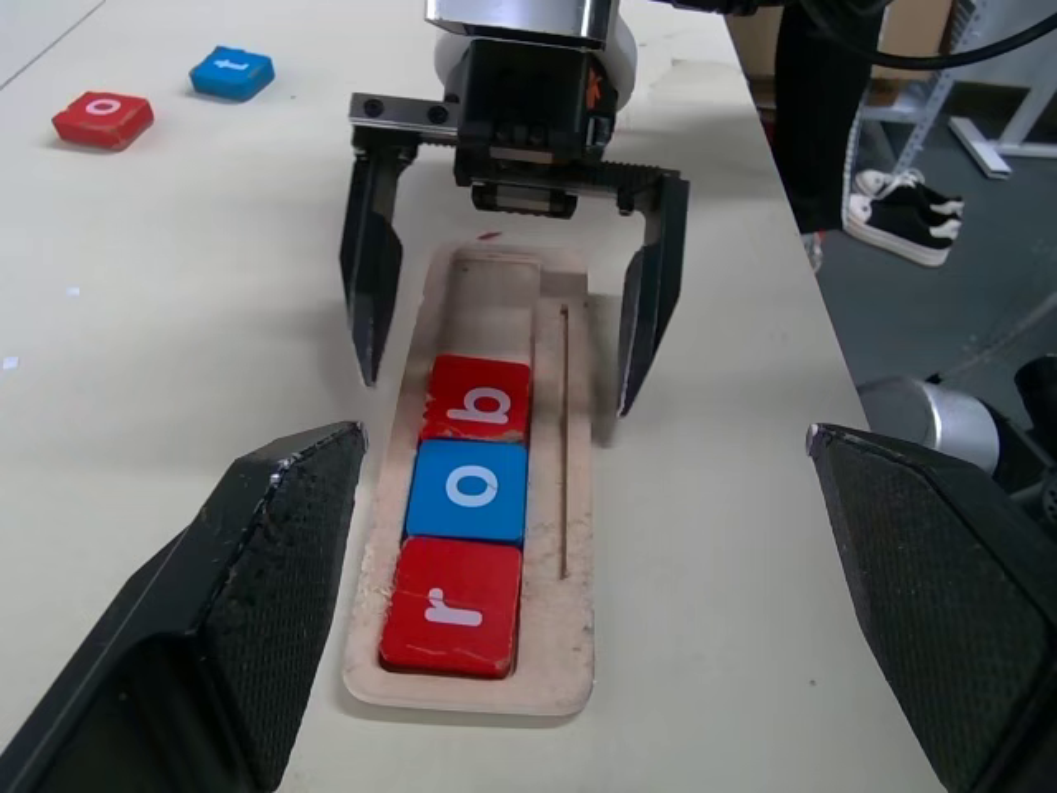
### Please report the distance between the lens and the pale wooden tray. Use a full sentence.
The pale wooden tray is at a depth of 23.7 centimetres.

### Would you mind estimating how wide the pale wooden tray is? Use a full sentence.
From the image, the width of the pale wooden tray is estimated at 6.0 centimetres.

